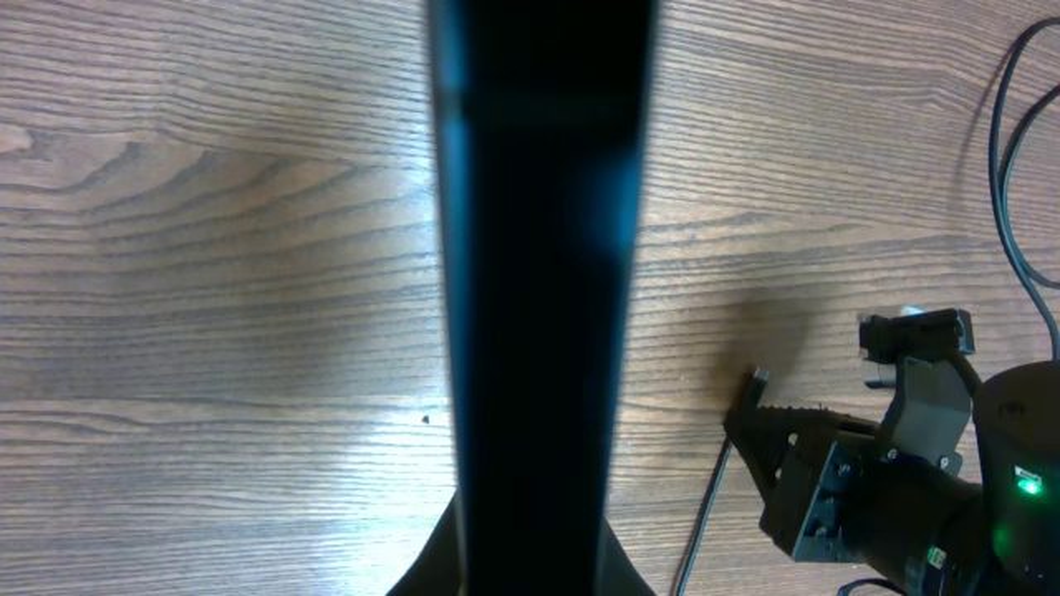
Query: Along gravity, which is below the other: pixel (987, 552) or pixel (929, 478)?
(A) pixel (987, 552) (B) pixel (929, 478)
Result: B
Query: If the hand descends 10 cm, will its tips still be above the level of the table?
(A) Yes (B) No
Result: A
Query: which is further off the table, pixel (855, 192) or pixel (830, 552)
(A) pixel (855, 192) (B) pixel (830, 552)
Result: B
